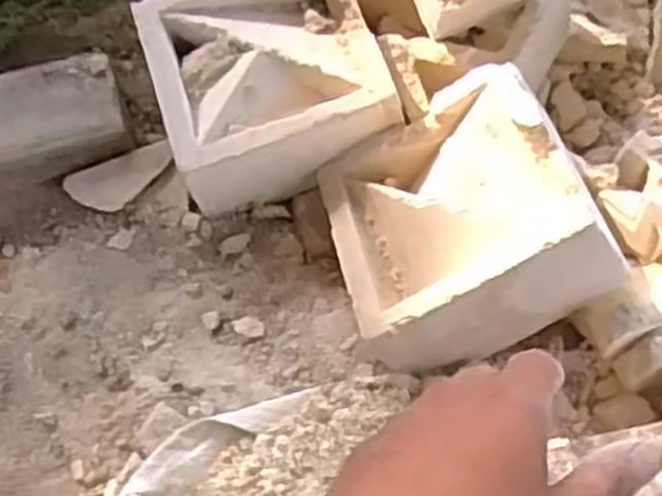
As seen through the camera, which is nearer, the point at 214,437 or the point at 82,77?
the point at 214,437

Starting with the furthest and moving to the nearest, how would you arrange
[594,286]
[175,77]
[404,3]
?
[404,3] → [175,77] → [594,286]

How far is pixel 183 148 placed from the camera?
805 millimetres

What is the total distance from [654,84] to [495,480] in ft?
2.512

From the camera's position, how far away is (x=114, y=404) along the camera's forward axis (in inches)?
30.31

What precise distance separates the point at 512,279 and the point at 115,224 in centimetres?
38.3

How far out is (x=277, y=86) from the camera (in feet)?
2.731

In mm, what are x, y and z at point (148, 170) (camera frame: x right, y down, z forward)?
(-171, -73, 876)

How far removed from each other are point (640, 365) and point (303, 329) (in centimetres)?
28.0

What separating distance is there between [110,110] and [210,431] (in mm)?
338

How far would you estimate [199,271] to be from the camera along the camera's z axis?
84.2 cm

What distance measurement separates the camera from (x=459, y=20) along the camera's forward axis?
2.676 feet

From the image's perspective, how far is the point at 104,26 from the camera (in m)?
1.026

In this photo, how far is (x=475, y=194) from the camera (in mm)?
740

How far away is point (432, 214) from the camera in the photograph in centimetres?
75.5

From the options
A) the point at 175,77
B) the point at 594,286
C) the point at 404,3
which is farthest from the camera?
the point at 404,3

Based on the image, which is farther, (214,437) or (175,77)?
(175,77)

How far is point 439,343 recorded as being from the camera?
72.1 cm

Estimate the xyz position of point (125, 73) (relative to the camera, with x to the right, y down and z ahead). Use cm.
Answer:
(-21.4, -18.1, 97.3)

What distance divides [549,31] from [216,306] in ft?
1.316

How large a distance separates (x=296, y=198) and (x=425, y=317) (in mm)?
217

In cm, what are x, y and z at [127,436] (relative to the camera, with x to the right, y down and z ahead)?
(-16.2, 15.1, 74.0)
